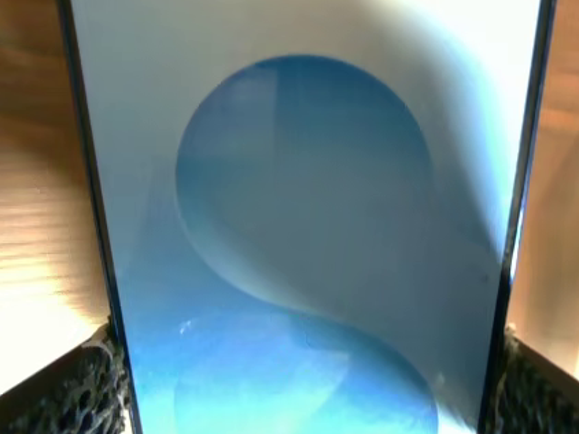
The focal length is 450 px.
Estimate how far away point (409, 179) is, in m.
0.077
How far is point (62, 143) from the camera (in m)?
0.127
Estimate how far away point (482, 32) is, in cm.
6.9
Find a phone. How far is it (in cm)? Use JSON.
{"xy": [308, 87], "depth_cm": 7.2}
